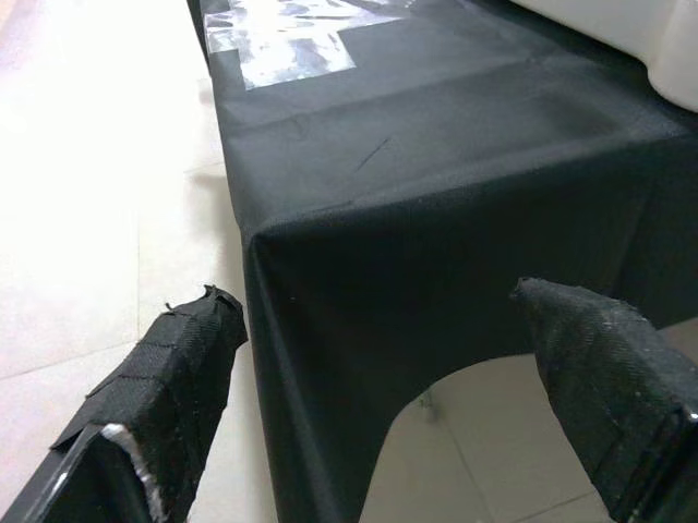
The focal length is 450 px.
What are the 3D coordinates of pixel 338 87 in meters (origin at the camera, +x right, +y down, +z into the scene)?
(-0.010, -0.091, 0.232)

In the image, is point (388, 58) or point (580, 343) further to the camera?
point (388, 58)

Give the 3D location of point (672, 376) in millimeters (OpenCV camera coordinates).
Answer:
(45, 16, 64)

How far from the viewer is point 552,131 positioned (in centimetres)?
19.5

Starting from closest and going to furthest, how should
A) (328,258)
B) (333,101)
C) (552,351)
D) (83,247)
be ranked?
(552,351) < (328,258) < (333,101) < (83,247)

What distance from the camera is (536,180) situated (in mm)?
177

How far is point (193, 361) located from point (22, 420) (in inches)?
39.15

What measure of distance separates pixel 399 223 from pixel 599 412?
0.355ft

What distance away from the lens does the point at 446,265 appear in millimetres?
186

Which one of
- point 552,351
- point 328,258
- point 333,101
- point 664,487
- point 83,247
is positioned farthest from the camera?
point 83,247

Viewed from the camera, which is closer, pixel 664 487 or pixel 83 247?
pixel 664 487

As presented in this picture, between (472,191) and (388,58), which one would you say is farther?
(388,58)

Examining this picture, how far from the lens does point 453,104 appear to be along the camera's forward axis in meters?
0.217

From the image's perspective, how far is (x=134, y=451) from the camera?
2.41 inches

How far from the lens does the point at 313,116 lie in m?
0.217

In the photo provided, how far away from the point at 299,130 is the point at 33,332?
1006mm

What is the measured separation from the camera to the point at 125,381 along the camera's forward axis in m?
0.067

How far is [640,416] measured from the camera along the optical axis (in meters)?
0.065

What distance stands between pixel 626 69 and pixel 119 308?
3.326ft

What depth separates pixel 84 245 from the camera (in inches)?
43.02

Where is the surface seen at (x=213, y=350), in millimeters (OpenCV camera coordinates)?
(-27, 16, 83)

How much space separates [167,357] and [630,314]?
0.079 m

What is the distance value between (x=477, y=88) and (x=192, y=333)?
198 mm
